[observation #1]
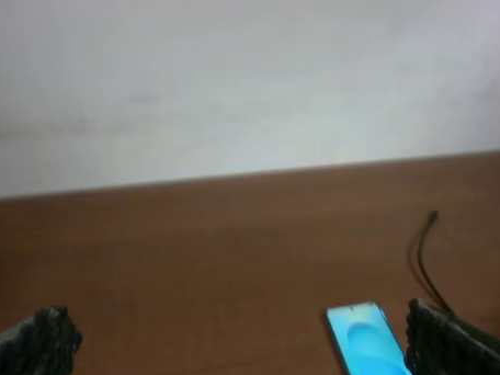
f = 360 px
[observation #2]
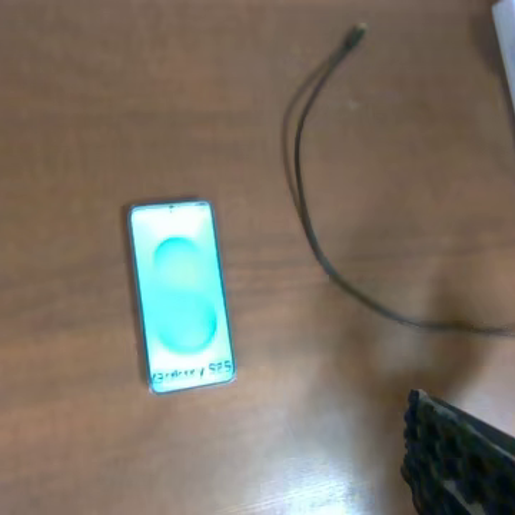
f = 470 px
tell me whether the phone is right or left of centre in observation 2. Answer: left
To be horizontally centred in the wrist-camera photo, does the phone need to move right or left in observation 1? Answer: left
